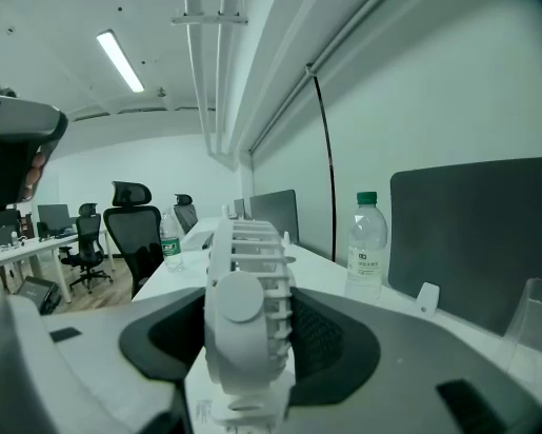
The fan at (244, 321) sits 0.065 m from the camera.
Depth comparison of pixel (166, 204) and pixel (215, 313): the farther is pixel (166, 204).
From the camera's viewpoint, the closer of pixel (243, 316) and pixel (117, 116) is pixel (243, 316).
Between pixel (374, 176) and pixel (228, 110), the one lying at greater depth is pixel (228, 110).
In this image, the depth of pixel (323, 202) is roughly 0.953 m.
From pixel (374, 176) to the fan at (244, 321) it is 0.726 m.
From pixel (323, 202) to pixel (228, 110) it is 1.986 m.
